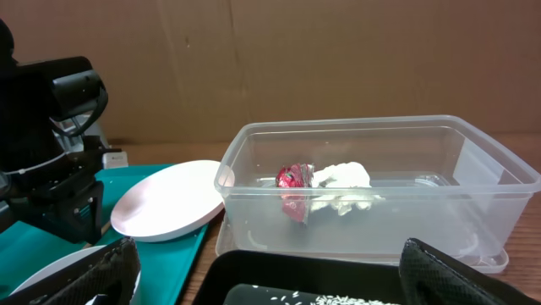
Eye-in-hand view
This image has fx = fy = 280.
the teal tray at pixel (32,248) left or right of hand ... Left.
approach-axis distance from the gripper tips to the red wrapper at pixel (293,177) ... 28.2 cm.
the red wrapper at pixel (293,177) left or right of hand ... Right.
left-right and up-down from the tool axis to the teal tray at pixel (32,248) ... Left: 32.7 cm / down: 20.7 cm.
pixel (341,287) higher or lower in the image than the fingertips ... Lower.
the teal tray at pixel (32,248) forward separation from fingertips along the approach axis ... 21.1 cm.
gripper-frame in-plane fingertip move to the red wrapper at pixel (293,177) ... Right: 3.6 cm / down: 13.2 cm.
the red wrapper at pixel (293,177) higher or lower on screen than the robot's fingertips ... Higher.
